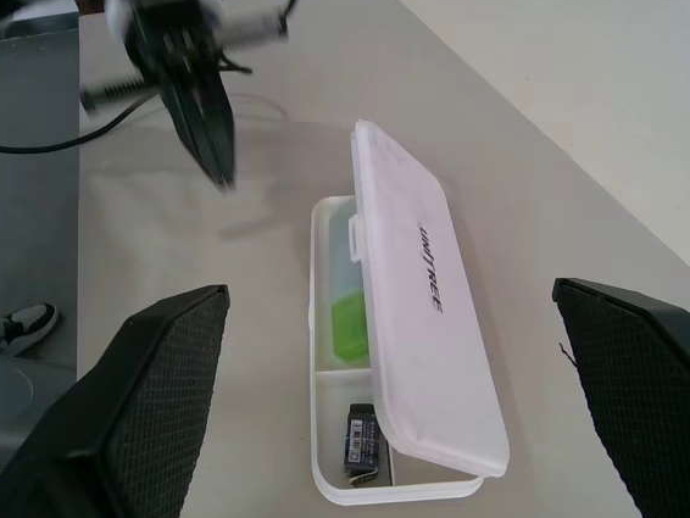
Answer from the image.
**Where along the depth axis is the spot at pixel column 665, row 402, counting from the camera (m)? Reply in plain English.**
The depth of the spot at pixel column 665, row 402 is 0.067m.

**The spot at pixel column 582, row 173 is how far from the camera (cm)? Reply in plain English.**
In this image, the depth of the spot at pixel column 582, row 173 is roughly 38.3cm.

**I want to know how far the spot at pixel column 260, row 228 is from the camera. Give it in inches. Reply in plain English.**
The spot at pixel column 260, row 228 has a depth from the camera of 13.7in.

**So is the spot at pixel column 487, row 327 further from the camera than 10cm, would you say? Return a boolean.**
true

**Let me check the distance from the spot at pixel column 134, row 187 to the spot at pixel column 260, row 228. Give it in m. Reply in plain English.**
The spot at pixel column 134, row 187 and the spot at pixel column 260, row 228 sit about 0.114m from each other.

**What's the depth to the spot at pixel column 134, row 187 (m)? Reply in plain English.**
From the lens, the spot at pixel column 134, row 187 is about 0.380m away.

